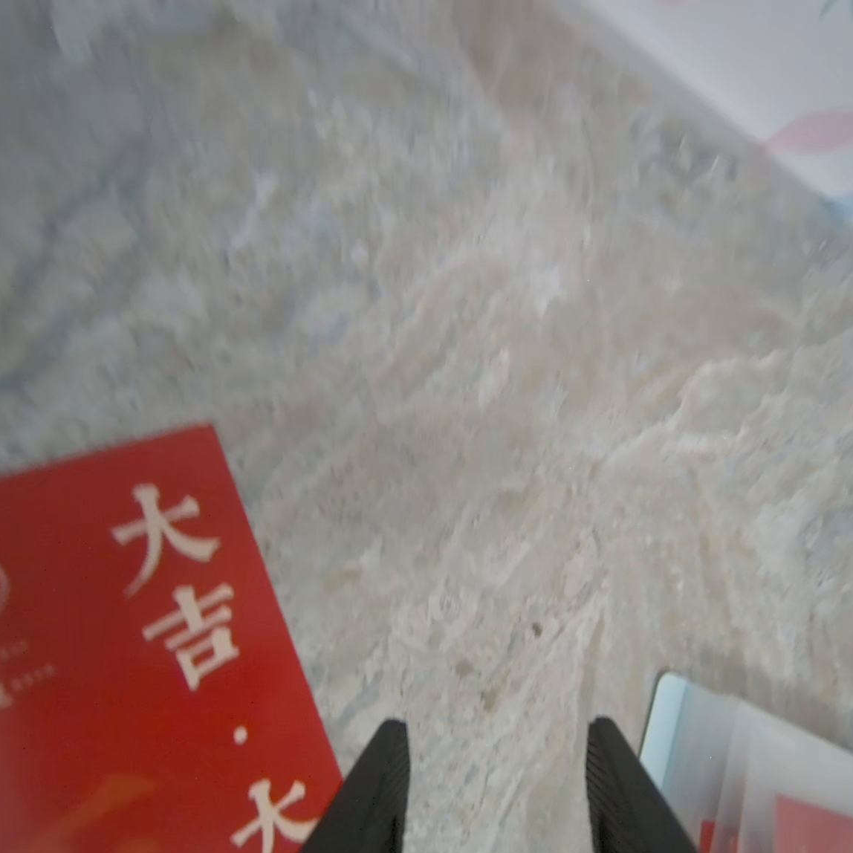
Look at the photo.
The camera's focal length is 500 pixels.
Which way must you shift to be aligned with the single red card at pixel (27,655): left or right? In the photo, the single red card at pixel (27,655) is found to the left of the gripper.
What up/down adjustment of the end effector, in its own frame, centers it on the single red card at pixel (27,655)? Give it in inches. In the gripper frame, the single red card at pixel (27,655)'s up/down displacement from the approach line is 0.1 in up.
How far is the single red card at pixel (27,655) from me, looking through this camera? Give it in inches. The depth of the single red card at pixel (27,655) is 4.3 in.
